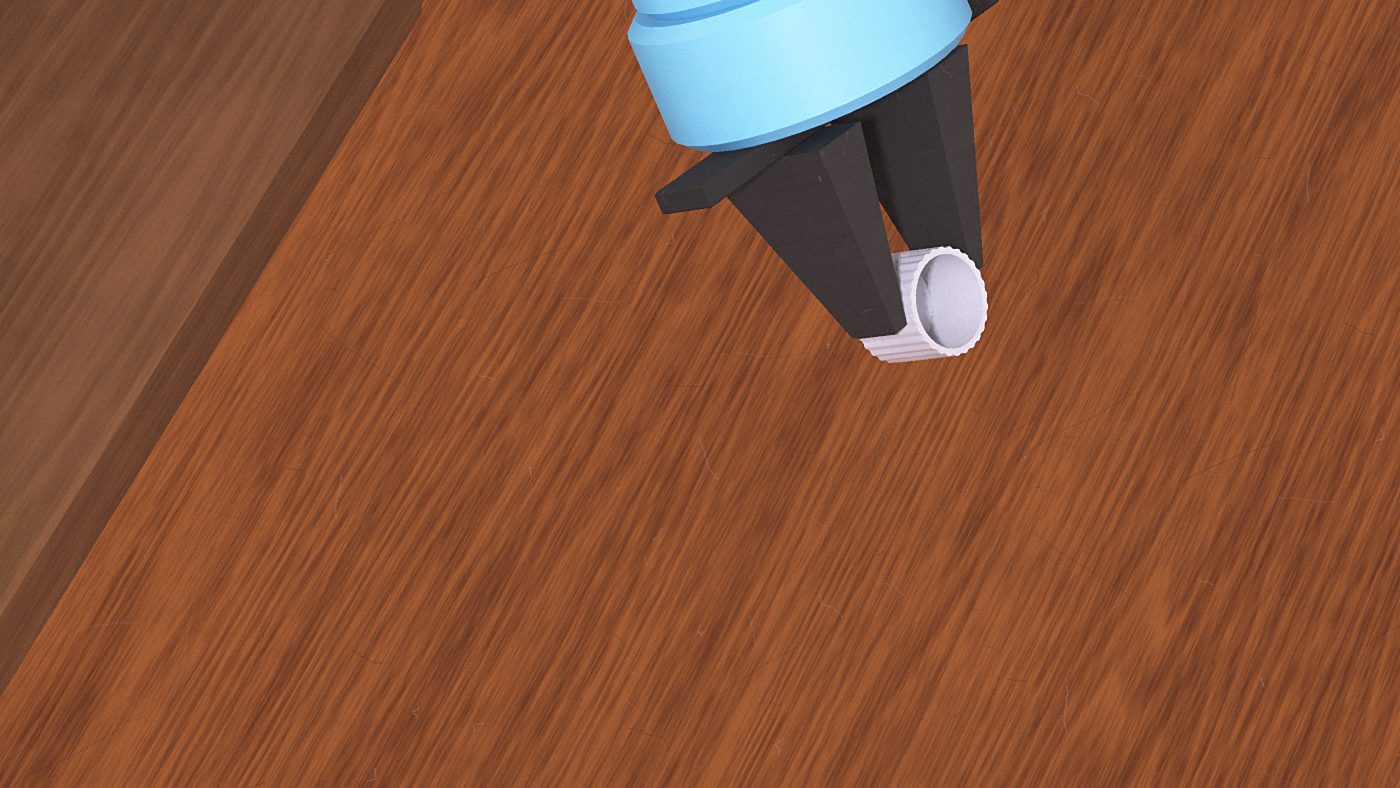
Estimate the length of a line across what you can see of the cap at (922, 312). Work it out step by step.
Actual size ≈ 2.7 cm
Opposite edges: (915, 250), (928, 358)
Apparent size = sqrt((928 - 915)^2 + (358 - 250)^2) = 109 px
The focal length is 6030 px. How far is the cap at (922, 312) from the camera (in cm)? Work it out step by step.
Distance from the camera = focal length * actual size / apparent size = 6030 * 2.7 / 109 = 149.4 cm
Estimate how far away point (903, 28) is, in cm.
146.0
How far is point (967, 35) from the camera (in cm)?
287.4
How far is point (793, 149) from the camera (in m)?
1.475
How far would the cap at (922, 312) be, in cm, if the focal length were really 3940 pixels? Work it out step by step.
Distance from the camera = focal length * actual size / apparent size = 3940 * 2.7 / 109 = 97.6 cm
